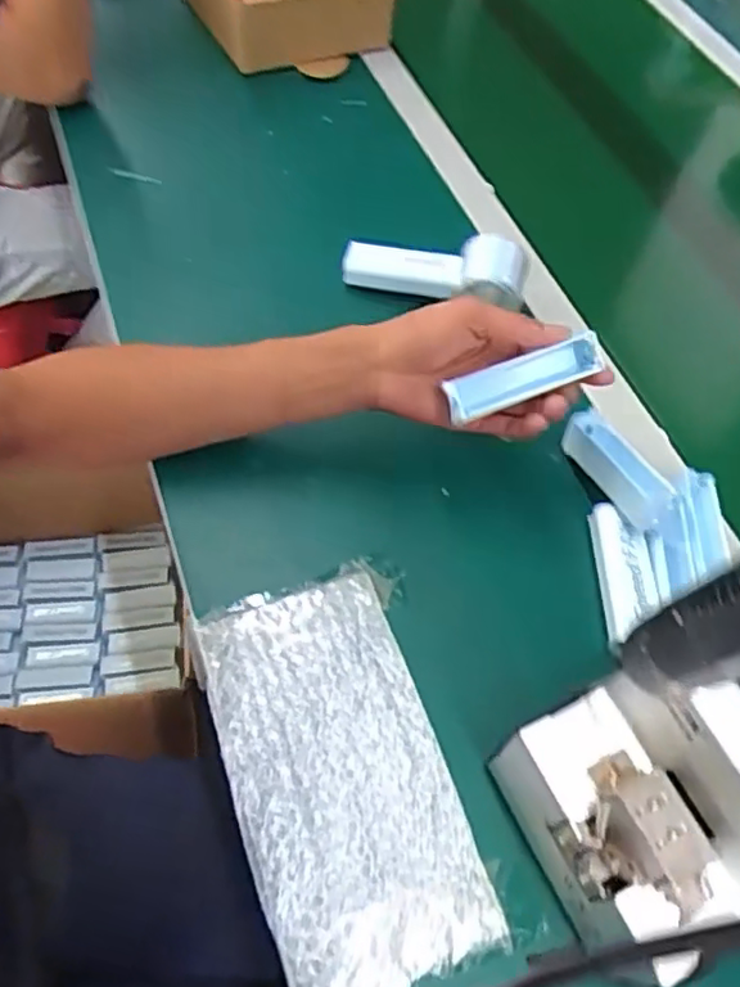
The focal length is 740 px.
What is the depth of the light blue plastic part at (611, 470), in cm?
52.9
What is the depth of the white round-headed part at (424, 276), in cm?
62.6
